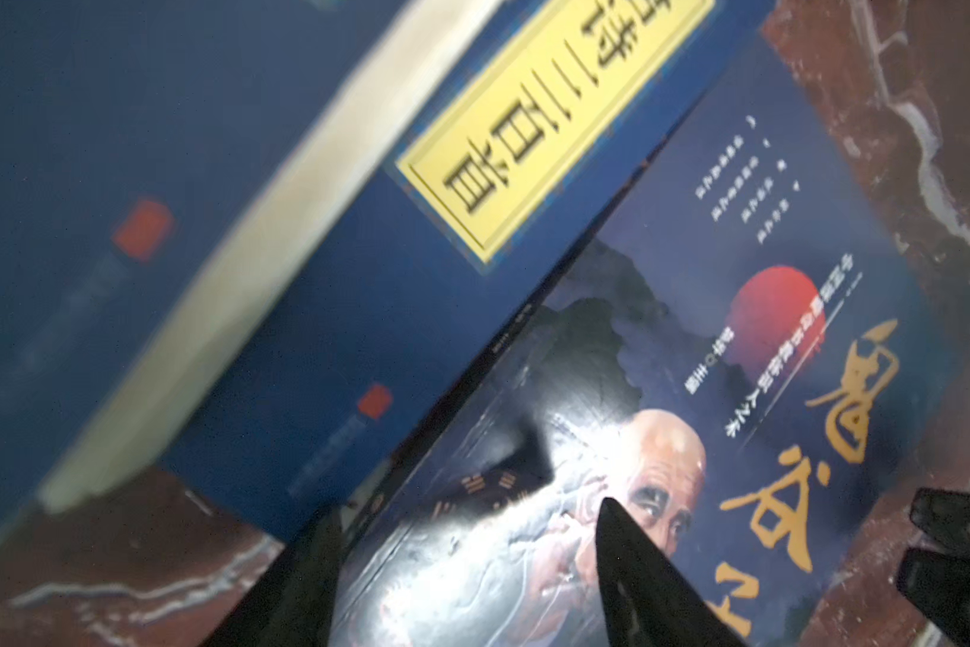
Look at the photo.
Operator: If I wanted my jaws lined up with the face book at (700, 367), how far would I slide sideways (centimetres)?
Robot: right 6.6
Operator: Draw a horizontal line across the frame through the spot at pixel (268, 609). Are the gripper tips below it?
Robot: no
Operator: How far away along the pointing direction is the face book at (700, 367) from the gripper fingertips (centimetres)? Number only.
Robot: 3.0
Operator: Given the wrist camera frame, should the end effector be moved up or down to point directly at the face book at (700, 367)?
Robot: up
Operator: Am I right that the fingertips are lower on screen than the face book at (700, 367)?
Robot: yes
